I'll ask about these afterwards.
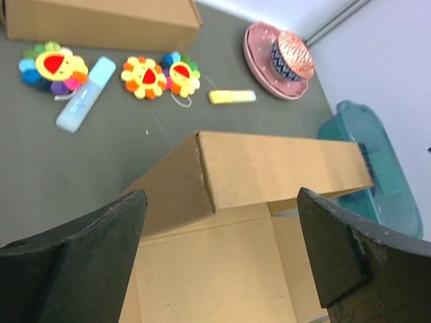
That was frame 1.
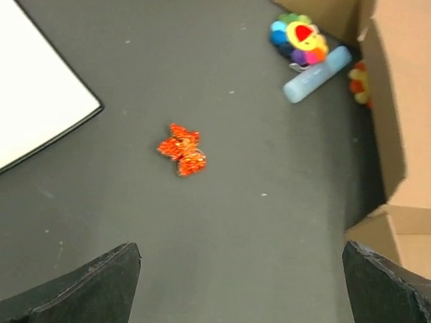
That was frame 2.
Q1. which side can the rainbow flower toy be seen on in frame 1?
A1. left

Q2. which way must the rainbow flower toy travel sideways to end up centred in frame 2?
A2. left

